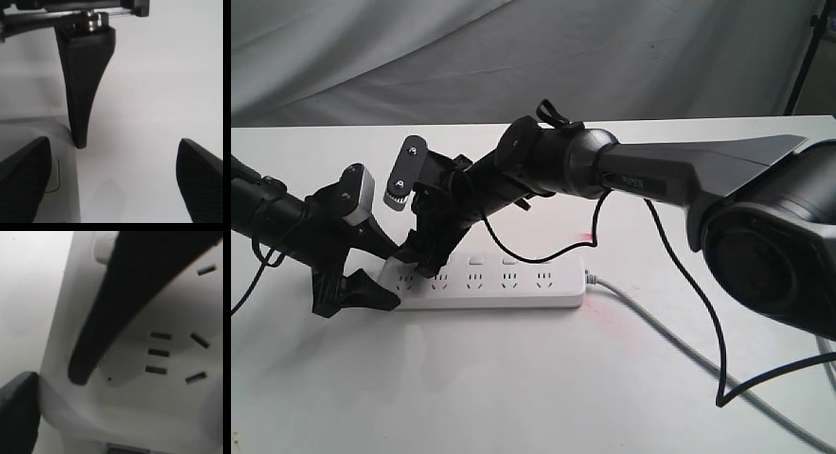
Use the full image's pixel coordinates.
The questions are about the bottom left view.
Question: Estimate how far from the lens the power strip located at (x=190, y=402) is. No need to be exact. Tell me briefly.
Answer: Depth: 11cm.

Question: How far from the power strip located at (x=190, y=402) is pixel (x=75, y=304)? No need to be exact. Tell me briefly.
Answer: 5cm

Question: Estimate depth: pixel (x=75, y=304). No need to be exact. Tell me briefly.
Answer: Depth: 12cm.

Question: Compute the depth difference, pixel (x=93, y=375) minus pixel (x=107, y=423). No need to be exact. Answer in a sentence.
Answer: I'd say 4cm.

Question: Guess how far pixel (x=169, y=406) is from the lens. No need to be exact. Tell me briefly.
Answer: 9cm.

